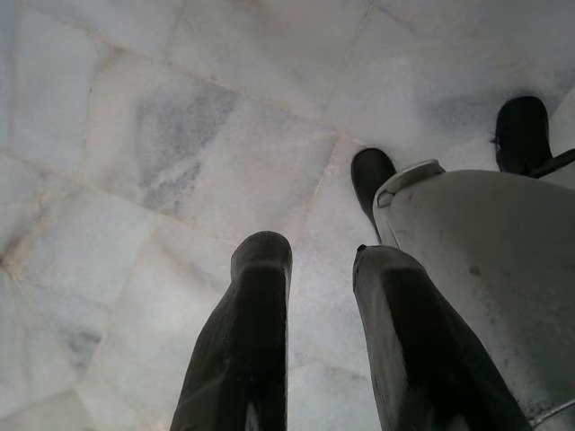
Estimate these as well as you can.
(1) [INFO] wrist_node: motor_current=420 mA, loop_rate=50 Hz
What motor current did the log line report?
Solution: The log line reported a motor current of 420 mA.
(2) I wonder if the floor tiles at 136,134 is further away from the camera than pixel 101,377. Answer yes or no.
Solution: No.
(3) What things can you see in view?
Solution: Gripper fingers, marble-look floor, gray rounded object, black rounded pieces
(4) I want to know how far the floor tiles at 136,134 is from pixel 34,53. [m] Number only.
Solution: 0.227
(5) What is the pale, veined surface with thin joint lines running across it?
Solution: A tiled stone floor
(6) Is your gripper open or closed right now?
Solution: My gripper is open, with a gap between its fingers.
